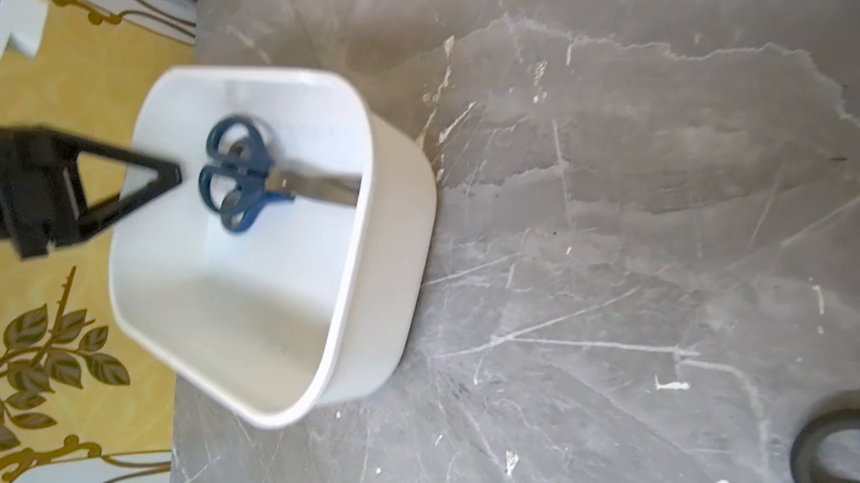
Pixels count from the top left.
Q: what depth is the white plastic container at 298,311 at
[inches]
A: Looks like 13.3 inches.
